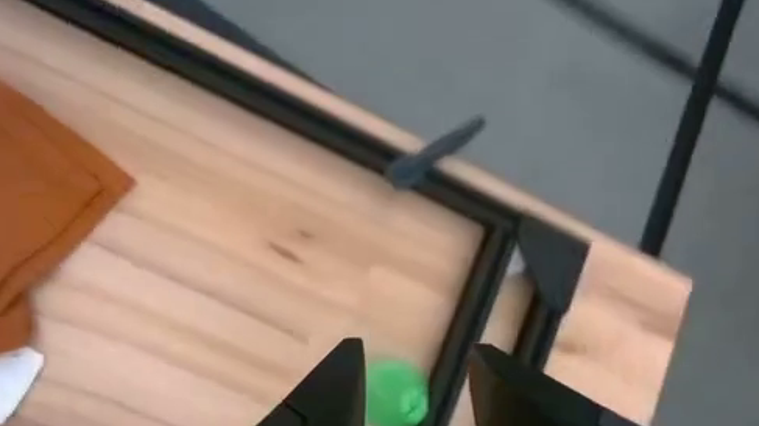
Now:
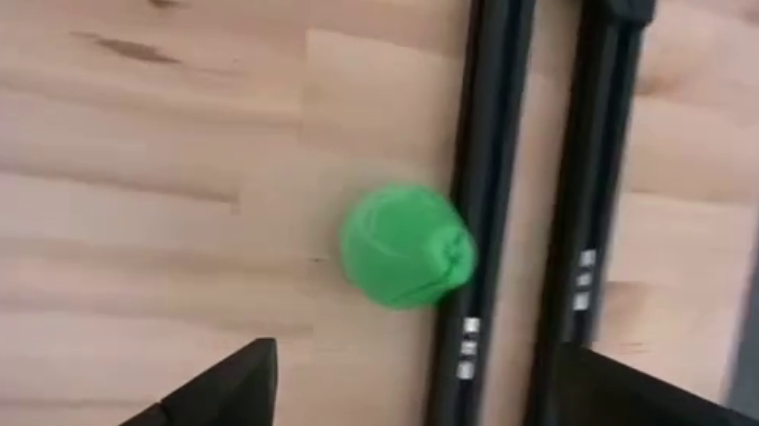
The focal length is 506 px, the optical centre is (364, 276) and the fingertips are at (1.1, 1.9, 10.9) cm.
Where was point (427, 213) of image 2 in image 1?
[407, 378]
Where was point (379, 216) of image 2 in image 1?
[381, 373]
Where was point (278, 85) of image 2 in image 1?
[349, 288]
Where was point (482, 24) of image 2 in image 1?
[469, 288]
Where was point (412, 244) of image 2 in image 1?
[393, 393]
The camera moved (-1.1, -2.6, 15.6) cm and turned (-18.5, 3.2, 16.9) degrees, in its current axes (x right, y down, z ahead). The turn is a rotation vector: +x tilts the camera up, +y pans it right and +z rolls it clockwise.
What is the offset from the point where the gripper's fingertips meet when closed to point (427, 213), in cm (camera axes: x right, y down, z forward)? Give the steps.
Same point in image 1: (407, 378)
Lens distortion: small
Corrected for the turn = (407, 378) rotated by (18.5, -3.2, -16.9) degrees = (382, 203)
Parallax in x = 382 - 427 = -45 px
Pixels from centre = 382 - 364 = 18 px
Depth = (focal length · move right - pixels from centre · move ahead) / parallax = (506 · (-1.1) - 18 · 15.6) / (-45) = (-556.6 - 280.8) / (-45) = -837.4 / (-45) = 18.6 cm
Right of the camera = (x - centre x) · depth / focal length = (427 - 364) · 18.6 / 506 = 2.3 cm
Down from the camera = (y - centre y) · depth / focal length = (213 - 276) · 18.6 / 506 = -2.3 cm
Offset = (right, down, depth) - fingertips = (2.3, -2.3, 18.6) - (1.1, 1.9, 10.9) = (1.2, -4.2, 7.7) cm
Would closing now pinch that exact spot? no
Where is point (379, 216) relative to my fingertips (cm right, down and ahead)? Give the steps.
Same point in image 1: (381, 373)
Lens distortion: small
Corrected for the turn = (381, 373) rotated by (18.5, -3.2, -16.9) degrees = (356, 205)
Parallax in x = 356 - 379 = -23 px
Pixels from centre = 356 - 364 = -8 px
Depth = (focal length · move right - pixels from centre · move ahead) / parallax = (506 · (-1.1) - (-8) · 15.6) / (-23) = (-556.6 - (-124.8)) / (-23) = -431.8 / (-23) = 18.8 cm
Right of the camera = (x - centre x) · depth / focal length = (379 - 364) · 18.8 / 506 = 0.6 cm
Down from the camera = (y - centre y) · depth / focal length = (216 - 276) · 18.8 / 506 = -2.2 cm
Offset = (right, down, depth) - fingertips = (0.6, -2.2, 18.8) - (1.1, 1.9, 10.9) = (-0.5, -4.1, 7.9) cm
Would closing now pinch that exact spot? no
